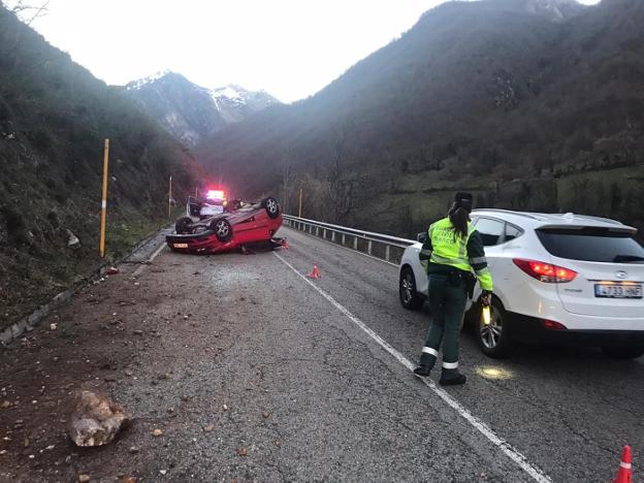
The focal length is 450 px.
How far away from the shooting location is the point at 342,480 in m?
2.98

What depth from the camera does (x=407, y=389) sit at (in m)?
4.46

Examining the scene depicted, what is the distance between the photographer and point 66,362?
4.84 metres

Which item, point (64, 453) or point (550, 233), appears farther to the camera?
point (550, 233)

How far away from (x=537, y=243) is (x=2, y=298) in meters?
7.12

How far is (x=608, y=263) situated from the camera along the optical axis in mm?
4793

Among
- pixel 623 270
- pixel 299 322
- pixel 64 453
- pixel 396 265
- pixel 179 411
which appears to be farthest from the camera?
pixel 396 265

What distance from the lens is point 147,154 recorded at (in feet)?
116

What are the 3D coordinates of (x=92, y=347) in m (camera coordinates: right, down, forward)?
(-2.68, 1.24, 5.30)

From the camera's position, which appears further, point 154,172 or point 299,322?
point 154,172

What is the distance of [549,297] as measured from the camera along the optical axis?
188 inches

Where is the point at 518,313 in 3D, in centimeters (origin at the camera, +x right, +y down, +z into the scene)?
(218, 79, 504)

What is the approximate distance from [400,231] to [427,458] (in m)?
28.9

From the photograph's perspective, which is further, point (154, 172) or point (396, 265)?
point (154, 172)

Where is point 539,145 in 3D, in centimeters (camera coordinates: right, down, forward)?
(3805, -1690, 7956)

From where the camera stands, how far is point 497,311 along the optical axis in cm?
539

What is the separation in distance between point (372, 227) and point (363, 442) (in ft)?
91.4

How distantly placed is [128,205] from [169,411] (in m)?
22.7

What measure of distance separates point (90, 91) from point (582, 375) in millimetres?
30898

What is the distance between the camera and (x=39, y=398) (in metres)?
4.02

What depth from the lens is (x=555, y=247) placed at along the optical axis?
5.02 m

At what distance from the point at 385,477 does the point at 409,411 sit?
3.35 ft

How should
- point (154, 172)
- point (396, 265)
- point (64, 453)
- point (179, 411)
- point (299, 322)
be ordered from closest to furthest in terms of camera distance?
point (64, 453) → point (179, 411) → point (299, 322) → point (396, 265) → point (154, 172)
